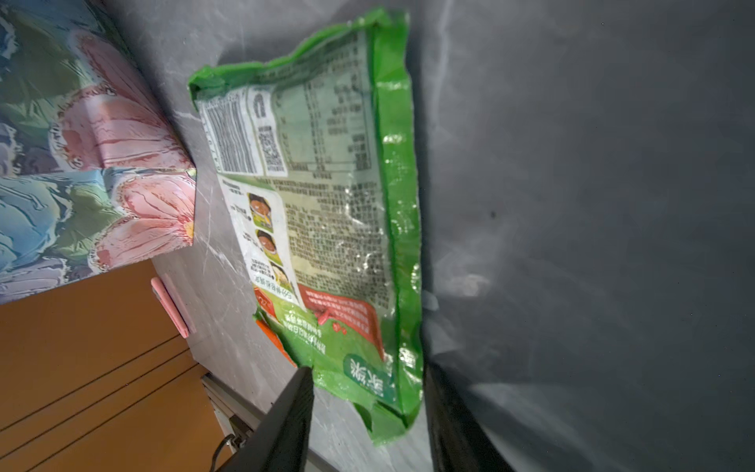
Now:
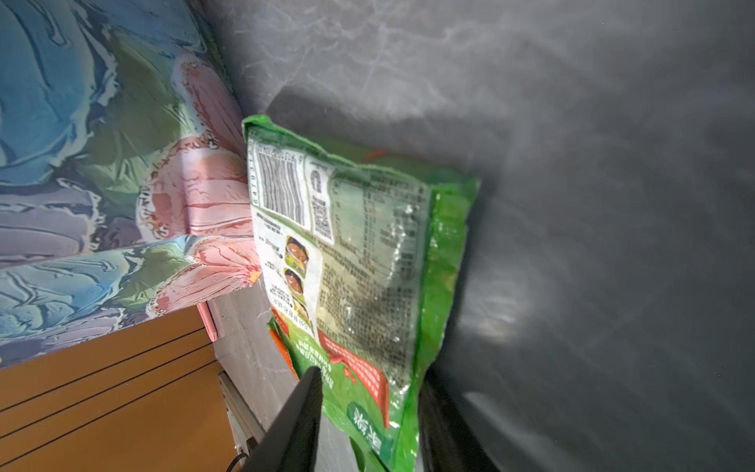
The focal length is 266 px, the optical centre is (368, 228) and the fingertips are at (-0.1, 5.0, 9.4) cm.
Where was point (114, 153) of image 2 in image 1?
[21, 95]
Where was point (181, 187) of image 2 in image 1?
[89, 128]
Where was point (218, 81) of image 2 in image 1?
[117, 54]
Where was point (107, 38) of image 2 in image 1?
[5, 13]
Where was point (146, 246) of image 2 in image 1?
[68, 183]
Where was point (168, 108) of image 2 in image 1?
[64, 62]
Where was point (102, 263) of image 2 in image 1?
[30, 197]
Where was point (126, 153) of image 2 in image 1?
[33, 96]
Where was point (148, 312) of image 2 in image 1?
[91, 266]
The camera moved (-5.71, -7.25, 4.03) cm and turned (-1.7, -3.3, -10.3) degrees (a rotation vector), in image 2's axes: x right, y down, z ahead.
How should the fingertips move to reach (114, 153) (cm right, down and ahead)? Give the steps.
Match in image 1: (21, 95)
Lens distortion: small
With the camera's turn undone = (21, 95) rotated by (1.7, 3.3, 10.3) degrees = (82, 38)
Shift in y = 38 − 153 = -115 px
Pixels from centre = 38 − 228 = -190 px
Depth = (focal length × move down − pixels from centre × move ahead) ÷ shift = (266 × (-7.25) − (-190) × 4.03) ÷ (-115) = (-1928.5 − (-765.7)) ÷ (-115) = -1162.8 ÷ (-115) = 10.1 cm
Right of the camera ≈ -9.7 cm
Down from the camera ≈ -2.7 cm
From the fingertips = (right, down, depth) − fingertips = (-9.7, -2.7, 10.1) − (-0.1, 5.0, 9.4) = (-9.6, -7.7, 0.7) cm
Between the fingers? no
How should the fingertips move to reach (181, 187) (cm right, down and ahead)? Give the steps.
Match in image 1: (89, 128)
Lens distortion: small
With the camera's turn undone = (89, 128) rotated by (1.7, 3.3, 10.3) degrees = (137, 79)
Shift in y = 79 − 187 = -108 px
Pixels from centre = 79 − 228 = -149 px
Depth = (focal length × move down − pixels from centre × move ahead) ÷ shift = (266 × (-7.25) − (-149) × 4.03) ÷ (-108) = (-1928.5 − (-600.47)) ÷ (-108) = -1328.03 ÷ (-108) = 12.3 cm
Right of the camera = (x − centre x) × depth ÷ focal length = (181 − 368) × 12.3 ÷ 266 = -8.6 cm
Down from the camera = (y − centre y) × depth ÷ focal length = (187 − 228) × 12.3 ÷ 266 = -1.9 cm
From the fingertips = (right, down, depth) − fingertips = (-8.6, -1.9, 12.3) − (-0.1, 5.0, 9.4) = (-8.5, -6.9, 2.9) cm
Between the fingers? no
